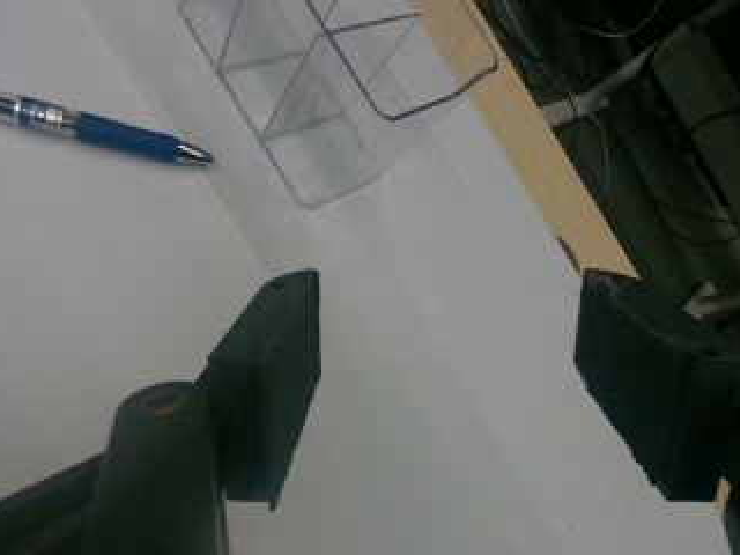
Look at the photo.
Prompt: Checking: how far is the pen at (65, 116) from my camera right now? Use a full sentence.
Response: Relative to the camera, the pen at (65, 116) sits at a depth of 209 mm.

Prompt: Which one is more in the foreground, the point at (500, 89) or the point at (206, 89)? Use a full sentence.
Response: Out of the point at (500, 89) and the point at (206, 89), closest to the camera is the point at (206, 89).

Prompt: Tell me how much more distant the point at (509, 452) is than the point at (107, 410). Use a full sentence.
Response: Relative to the point at (107, 410), the point at (509, 452) is further back by 80 mm.

Prompt: Tell me how far into the scene the point at (213, 391) sits, measured from the camera. Use a full sentence.
Response: From where the picture was taken, the point at (213, 391) is about 71 mm away.

Prompt: Is the point at (597, 72) more in the foreground than the point at (357, 389)?
Response: no

Prompt: Give me the direct distance from the pen at (65, 116) to the point at (206, 89). Use a full sentence.
Response: In the real scene, the pen at (65, 116) and the point at (206, 89) are separated by 67 mm, point to point.

